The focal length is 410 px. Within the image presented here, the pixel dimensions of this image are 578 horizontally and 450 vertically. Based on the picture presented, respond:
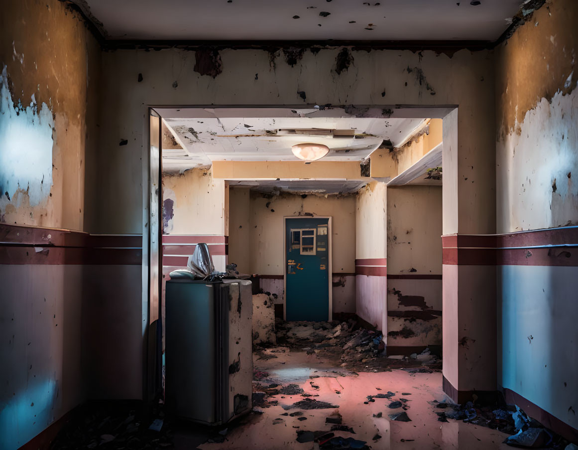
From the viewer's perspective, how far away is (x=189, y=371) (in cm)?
280

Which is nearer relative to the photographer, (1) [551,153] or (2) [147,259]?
(1) [551,153]

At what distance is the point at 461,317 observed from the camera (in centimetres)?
307

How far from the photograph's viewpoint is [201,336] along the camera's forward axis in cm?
277

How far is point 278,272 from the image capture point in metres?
7.88

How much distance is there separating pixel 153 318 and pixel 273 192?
16.1ft

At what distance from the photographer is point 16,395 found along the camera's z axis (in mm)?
2018

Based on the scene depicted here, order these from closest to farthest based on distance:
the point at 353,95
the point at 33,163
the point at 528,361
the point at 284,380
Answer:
the point at 33,163 → the point at 528,361 → the point at 353,95 → the point at 284,380

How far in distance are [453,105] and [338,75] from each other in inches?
35.7

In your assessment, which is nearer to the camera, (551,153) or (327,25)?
(551,153)

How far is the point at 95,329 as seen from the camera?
2936 mm

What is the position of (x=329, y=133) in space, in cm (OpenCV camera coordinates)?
(44, -99, 445)

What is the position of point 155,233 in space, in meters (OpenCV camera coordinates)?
(-1.03, 0.07, 3.18)

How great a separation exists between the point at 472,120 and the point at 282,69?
150 cm

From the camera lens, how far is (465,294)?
308 cm

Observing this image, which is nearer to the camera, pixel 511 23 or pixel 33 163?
pixel 33 163

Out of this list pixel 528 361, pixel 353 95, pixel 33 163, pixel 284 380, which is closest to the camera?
pixel 33 163

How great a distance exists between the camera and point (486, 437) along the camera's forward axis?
2623 millimetres

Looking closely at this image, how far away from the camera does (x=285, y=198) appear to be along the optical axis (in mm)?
7973

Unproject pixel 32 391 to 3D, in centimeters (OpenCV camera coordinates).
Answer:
(-135, 87, 216)

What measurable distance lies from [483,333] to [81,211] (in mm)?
3035

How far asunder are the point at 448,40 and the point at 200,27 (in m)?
1.84

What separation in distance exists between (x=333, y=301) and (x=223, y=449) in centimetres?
548
